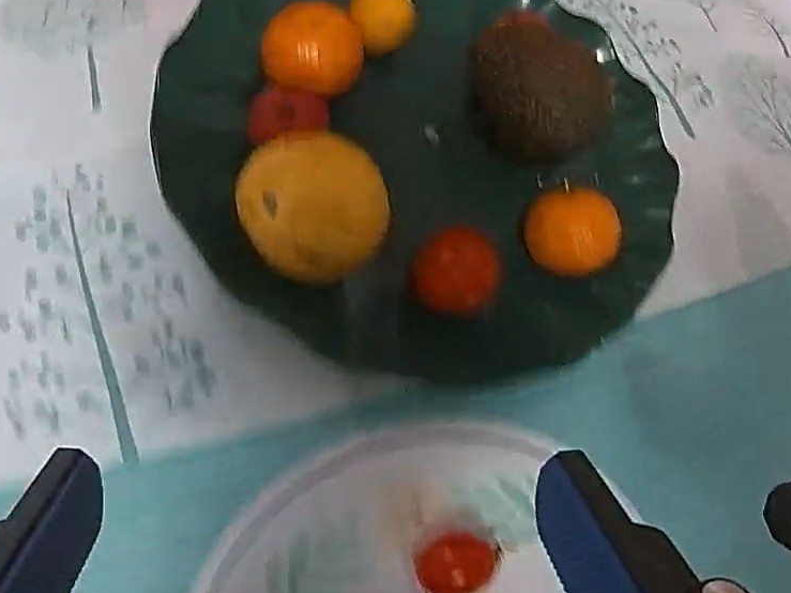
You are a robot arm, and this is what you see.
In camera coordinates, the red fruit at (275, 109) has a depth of 26.1 cm.
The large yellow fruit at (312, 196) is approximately 5.2 cm in width.
